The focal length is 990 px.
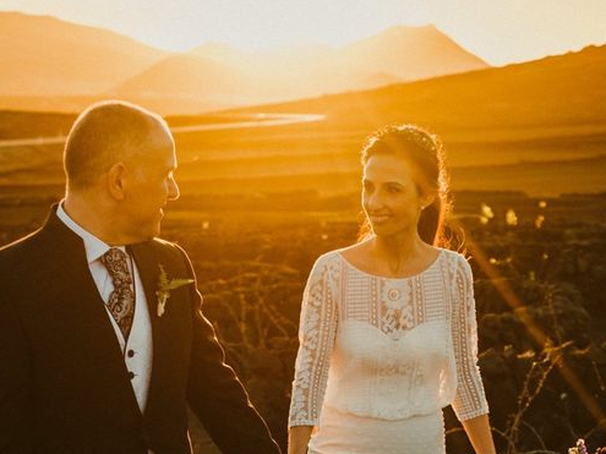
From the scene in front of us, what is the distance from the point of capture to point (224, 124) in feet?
243

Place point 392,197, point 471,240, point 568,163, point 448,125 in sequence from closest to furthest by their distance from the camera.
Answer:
point 392,197 < point 471,240 < point 568,163 < point 448,125

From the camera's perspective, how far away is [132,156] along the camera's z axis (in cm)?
278

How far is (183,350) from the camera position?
9.84ft

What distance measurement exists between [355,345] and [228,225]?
2027 cm

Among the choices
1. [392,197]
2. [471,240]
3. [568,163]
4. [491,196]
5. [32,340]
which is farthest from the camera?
[568,163]

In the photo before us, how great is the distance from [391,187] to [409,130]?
295mm

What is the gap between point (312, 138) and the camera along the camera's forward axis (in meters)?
53.1

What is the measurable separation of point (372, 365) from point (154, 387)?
48.4 inches

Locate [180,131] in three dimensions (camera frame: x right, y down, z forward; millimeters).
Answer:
(-7687, -5996, 61841)

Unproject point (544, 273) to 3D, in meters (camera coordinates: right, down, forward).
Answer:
(4.01, 0.77, 16.57)

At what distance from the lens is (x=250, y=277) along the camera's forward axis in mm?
13522

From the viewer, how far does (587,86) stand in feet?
167

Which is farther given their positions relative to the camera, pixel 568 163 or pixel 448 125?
pixel 448 125

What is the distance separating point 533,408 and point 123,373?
5710mm

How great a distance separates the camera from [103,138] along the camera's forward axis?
2749 mm

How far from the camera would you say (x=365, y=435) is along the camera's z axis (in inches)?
152

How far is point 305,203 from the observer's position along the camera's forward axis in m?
30.2

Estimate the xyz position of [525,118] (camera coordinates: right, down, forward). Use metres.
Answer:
(11.73, -5.74, 52.31)

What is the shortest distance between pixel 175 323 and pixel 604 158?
3750 cm

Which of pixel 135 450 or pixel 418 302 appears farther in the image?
pixel 418 302

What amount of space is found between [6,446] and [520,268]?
15.0 meters

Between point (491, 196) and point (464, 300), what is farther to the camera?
point (491, 196)
